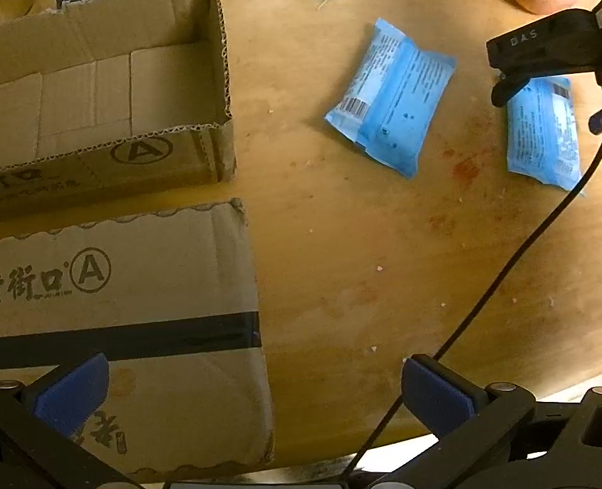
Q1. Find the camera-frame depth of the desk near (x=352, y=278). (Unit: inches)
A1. About 12.6 in

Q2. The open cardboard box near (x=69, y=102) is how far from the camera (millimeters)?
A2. About 330 mm

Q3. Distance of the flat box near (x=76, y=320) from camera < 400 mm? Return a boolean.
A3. True

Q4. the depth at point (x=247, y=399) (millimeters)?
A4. About 212 mm

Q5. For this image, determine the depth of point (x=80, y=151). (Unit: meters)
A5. About 0.244 m

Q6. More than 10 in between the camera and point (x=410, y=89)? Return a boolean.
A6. True

